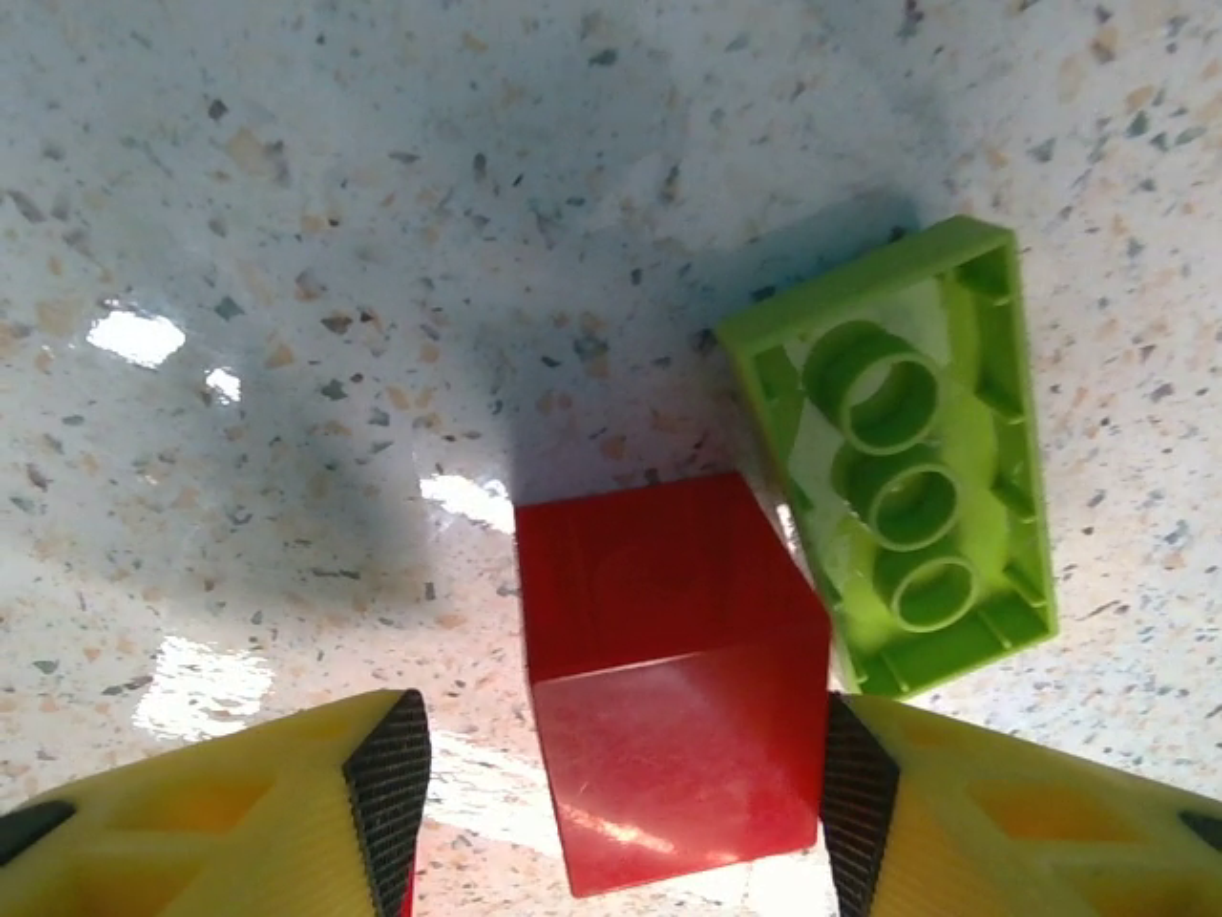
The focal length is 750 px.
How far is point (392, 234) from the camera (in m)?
0.08
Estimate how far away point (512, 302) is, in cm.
8.6
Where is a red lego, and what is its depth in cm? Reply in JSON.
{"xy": [669, 698], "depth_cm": 7.6}
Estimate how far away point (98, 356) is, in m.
0.08
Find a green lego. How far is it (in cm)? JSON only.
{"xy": [907, 459], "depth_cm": 9.1}
